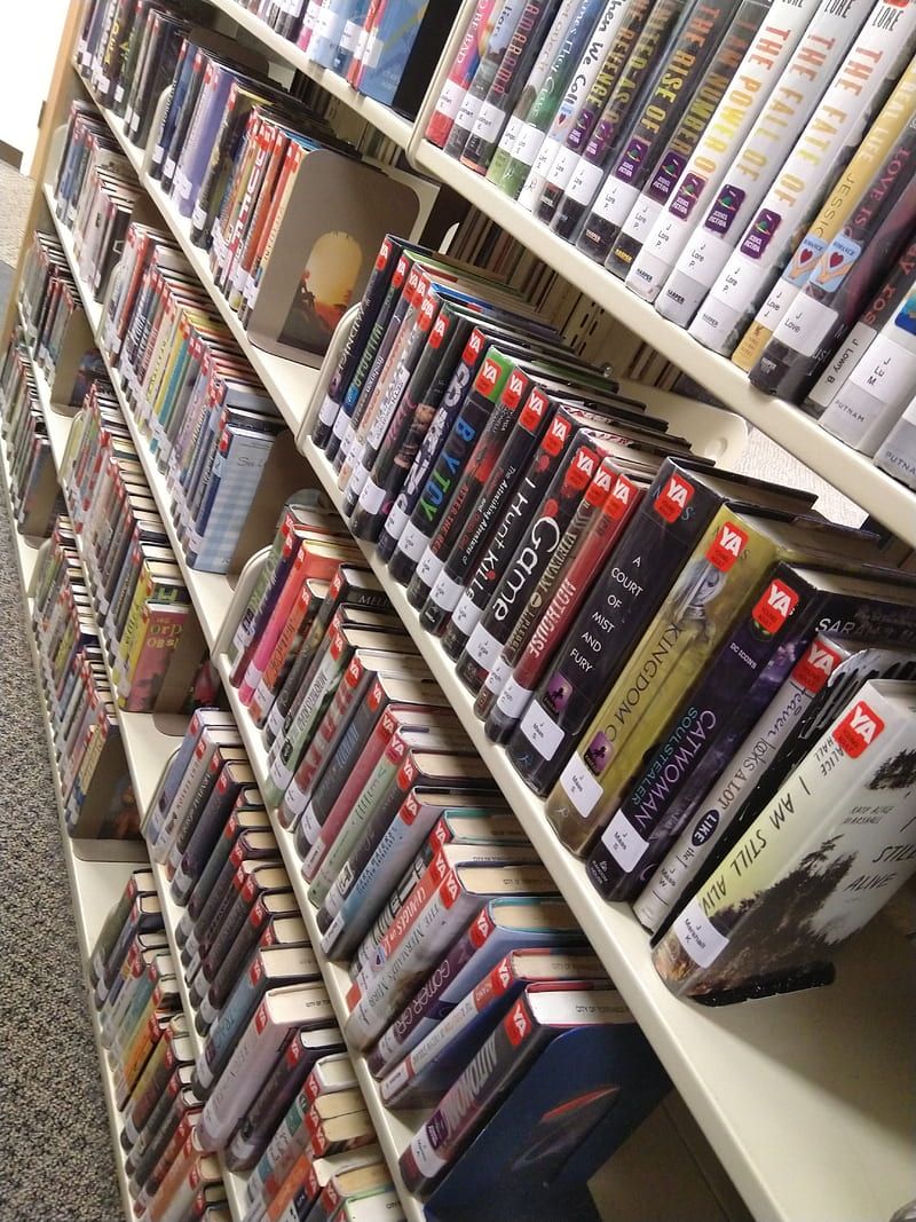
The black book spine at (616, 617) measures 0.043 m across.
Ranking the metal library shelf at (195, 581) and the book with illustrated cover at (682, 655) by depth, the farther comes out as the metal library shelf.
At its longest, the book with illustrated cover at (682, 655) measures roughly 0.257 m.
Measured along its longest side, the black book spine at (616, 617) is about 0.236 m.
